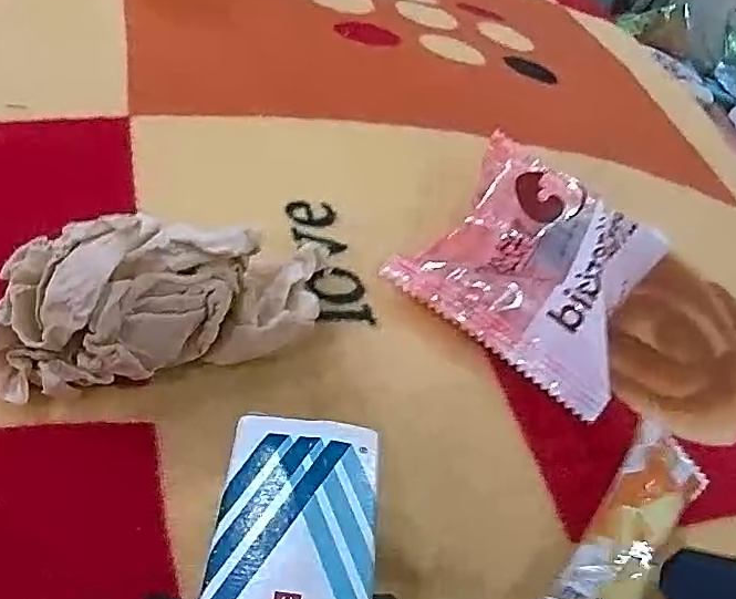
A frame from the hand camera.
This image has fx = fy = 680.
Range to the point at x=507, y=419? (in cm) Depth: 19.0 centimeters.
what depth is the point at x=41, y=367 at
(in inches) That's 5.4 inches.
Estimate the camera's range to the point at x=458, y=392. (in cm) About 19.1 centimeters.
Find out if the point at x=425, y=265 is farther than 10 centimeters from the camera Yep.
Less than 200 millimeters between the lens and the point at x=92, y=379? Yep.
